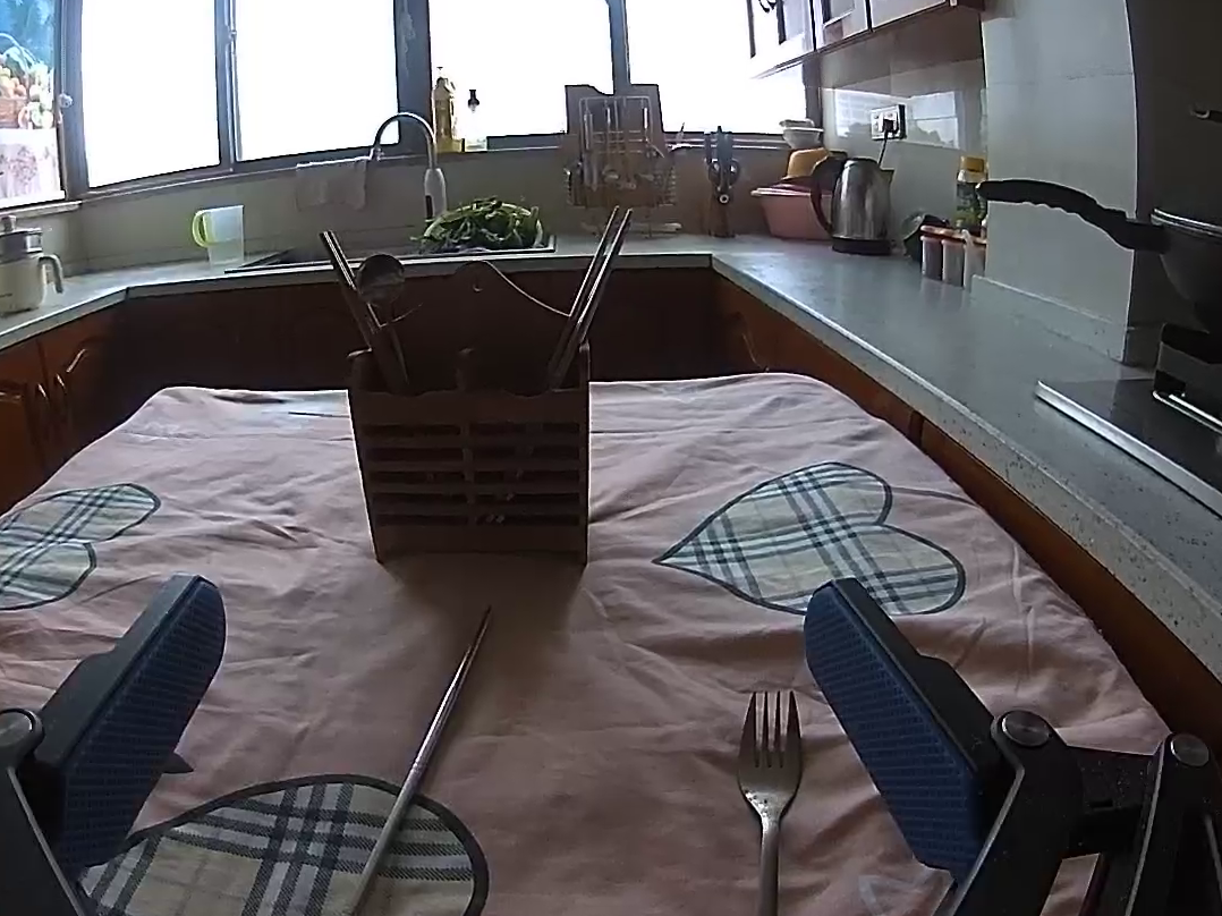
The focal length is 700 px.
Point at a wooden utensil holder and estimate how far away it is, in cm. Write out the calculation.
Location: (460, 467)
Edge pixels: (360, 460), (589, 454)
Apparent size = sqrt((589 - 360)^2 + (460 - 454)^2) = 229 px
Physical size ≈ 14.1 cm
Distance = focal length * physical size / apparent size = 700 * 14.1 / 229 = 43.1 cm
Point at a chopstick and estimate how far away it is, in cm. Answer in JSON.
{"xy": [441, 718], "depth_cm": 29.5}
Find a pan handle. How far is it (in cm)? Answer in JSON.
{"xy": [1046, 195], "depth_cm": 47.9}
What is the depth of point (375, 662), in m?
0.34
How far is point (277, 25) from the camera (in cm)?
206.9
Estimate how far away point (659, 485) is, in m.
0.53
